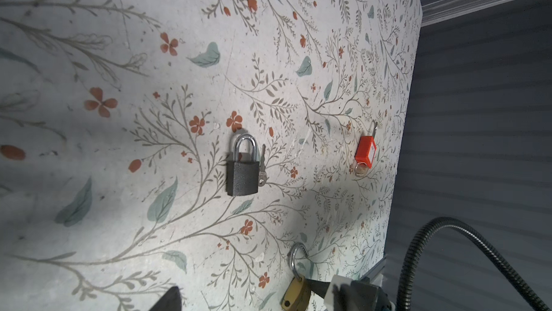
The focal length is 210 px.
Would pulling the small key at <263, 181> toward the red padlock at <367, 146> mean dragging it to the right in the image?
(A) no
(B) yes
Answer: B
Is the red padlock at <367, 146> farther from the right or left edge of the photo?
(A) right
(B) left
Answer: B
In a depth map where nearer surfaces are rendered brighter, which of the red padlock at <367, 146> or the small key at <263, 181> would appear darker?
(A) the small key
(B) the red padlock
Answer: B
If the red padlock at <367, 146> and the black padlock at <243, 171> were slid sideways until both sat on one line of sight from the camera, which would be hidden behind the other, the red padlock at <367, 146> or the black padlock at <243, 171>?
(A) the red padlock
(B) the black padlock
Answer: A
